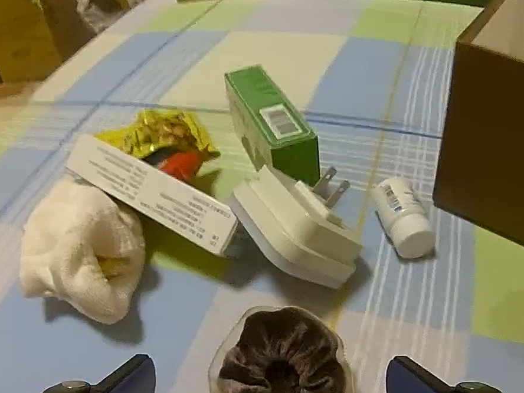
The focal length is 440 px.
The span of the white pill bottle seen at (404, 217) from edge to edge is 1.1 inches.
